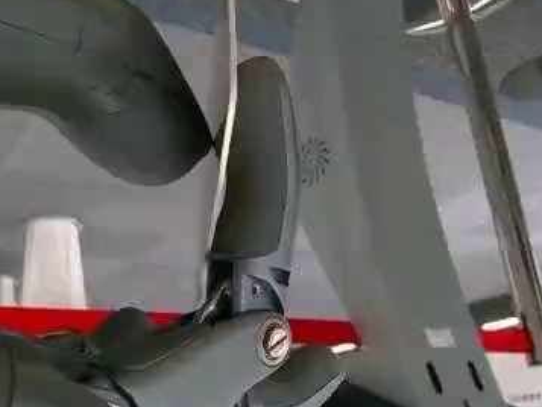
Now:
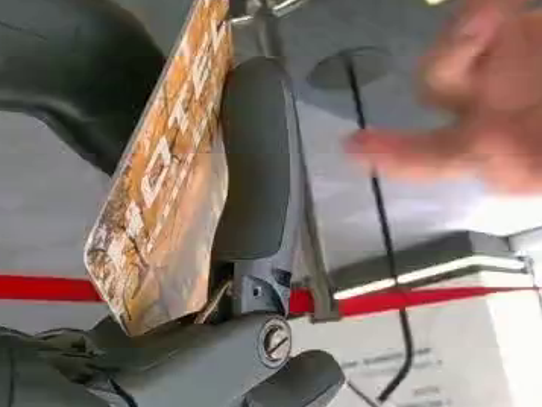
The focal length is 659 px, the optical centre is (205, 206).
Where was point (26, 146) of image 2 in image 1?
[196, 169]
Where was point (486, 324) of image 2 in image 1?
out of view
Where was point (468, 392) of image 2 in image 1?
out of view
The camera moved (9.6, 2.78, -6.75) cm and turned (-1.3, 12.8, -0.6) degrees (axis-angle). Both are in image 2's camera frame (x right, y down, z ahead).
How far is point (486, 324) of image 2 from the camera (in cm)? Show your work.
Same point in image 1: out of view, so can't triangulate
Depth by eye ≈ 493.9 cm
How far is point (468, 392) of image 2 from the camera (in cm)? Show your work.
Same point in image 1: out of view, so can't triangulate
Depth by eye ≈ 493.2 cm
